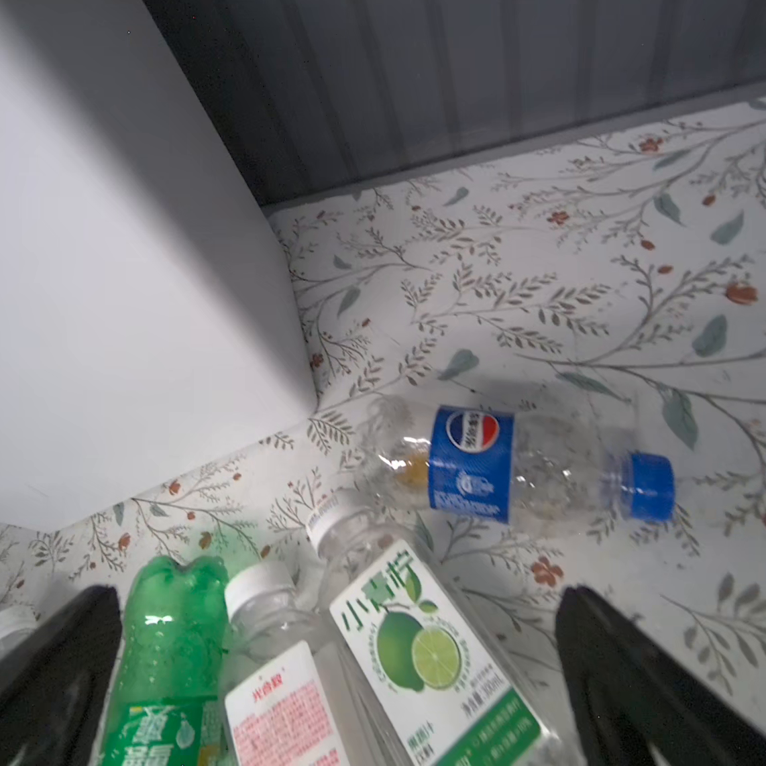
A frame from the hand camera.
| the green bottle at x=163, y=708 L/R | Left |
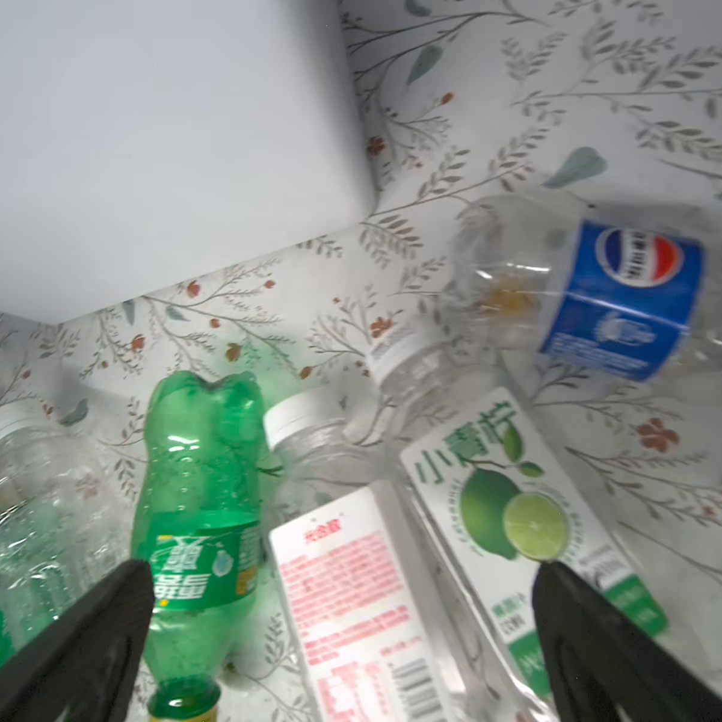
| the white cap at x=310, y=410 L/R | Left |
